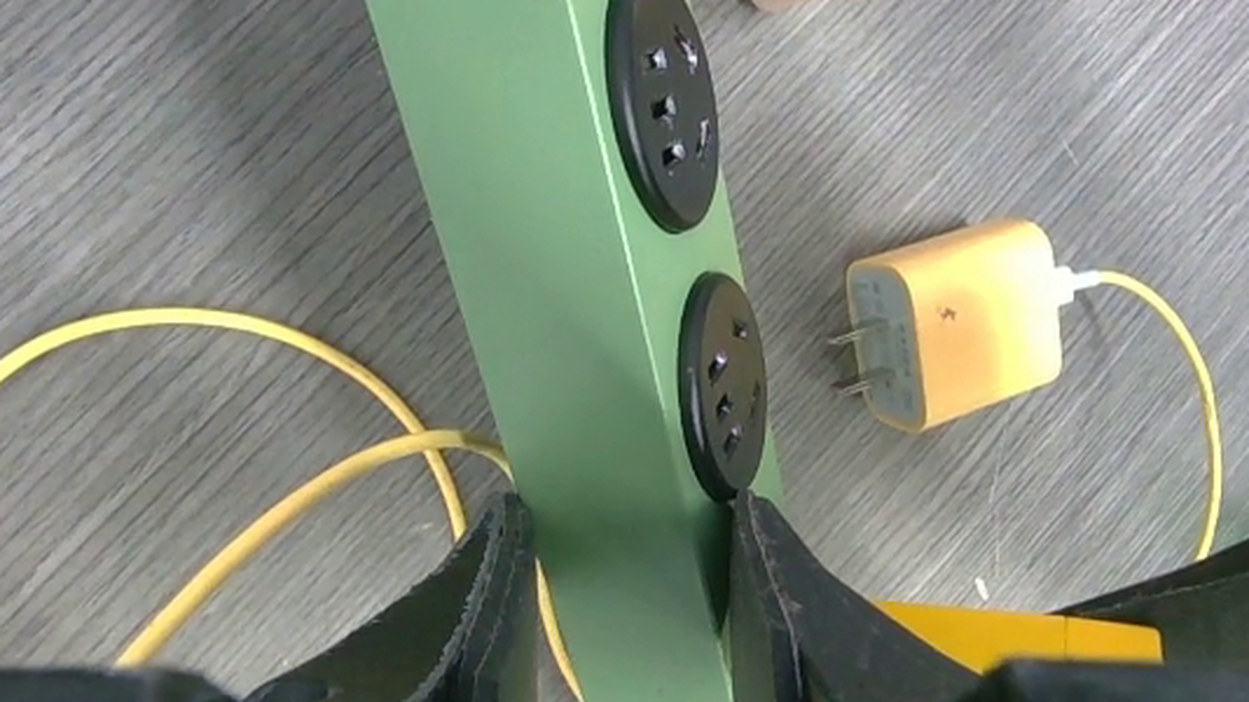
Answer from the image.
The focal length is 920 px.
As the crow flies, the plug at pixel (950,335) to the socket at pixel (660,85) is 4.5 inches.
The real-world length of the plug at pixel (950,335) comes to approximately 2.3 inches.
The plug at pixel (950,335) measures 1.6 inches across.
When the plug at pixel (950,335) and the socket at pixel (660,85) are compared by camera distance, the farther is the plug.
